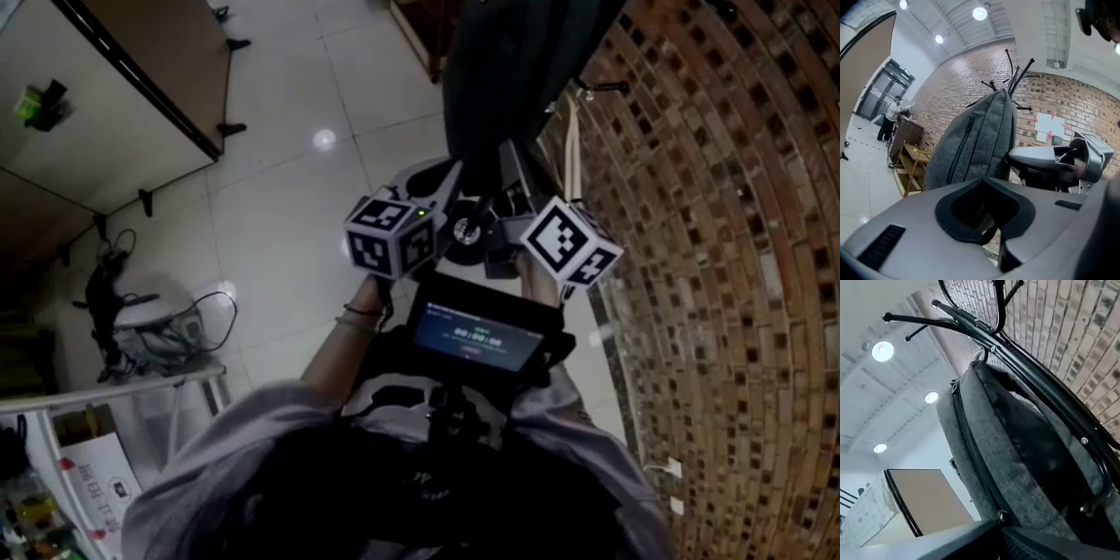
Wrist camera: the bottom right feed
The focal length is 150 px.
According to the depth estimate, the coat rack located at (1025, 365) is 0.25 metres from the camera.
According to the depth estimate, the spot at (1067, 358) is 0.68 metres from the camera.
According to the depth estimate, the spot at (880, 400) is 4.56 metres from the camera.
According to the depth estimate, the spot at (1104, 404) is 0.60 metres from the camera.
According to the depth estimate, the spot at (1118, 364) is 0.43 metres from the camera.
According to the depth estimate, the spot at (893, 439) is 5.87 metres from the camera.
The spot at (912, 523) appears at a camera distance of 0.88 metres.
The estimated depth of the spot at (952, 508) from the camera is 1.45 metres.
